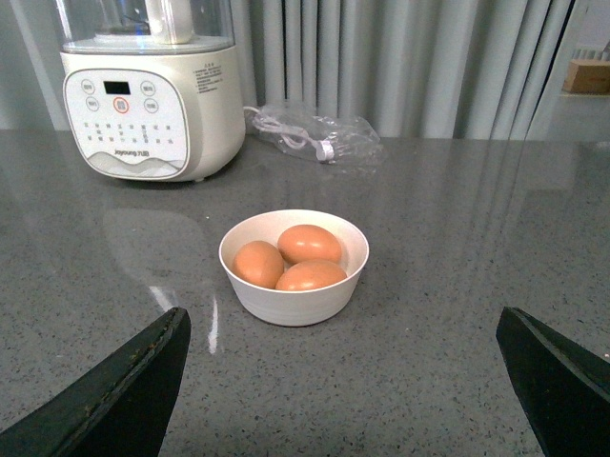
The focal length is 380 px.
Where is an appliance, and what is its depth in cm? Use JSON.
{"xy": [153, 95], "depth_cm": 42.8}
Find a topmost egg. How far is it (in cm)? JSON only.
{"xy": [306, 242], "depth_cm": 32.5}
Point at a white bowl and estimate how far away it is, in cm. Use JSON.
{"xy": [276, 307], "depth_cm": 27.1}
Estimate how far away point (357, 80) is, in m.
0.671
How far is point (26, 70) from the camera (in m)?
0.695
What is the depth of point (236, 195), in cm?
49.4
